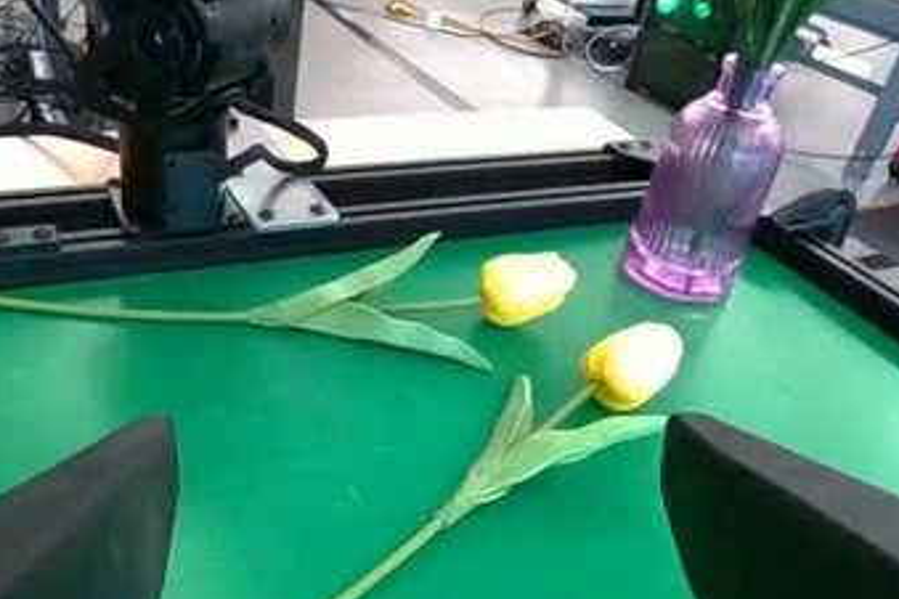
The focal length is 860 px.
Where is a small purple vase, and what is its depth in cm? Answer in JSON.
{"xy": [717, 168], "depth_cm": 46.3}
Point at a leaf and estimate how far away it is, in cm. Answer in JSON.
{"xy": [282, 314], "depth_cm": 43.4}
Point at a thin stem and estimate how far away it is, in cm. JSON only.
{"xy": [428, 534], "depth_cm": 32.3}
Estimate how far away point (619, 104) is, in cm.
333.7
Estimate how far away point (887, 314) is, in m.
0.487
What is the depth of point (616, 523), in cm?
34.2
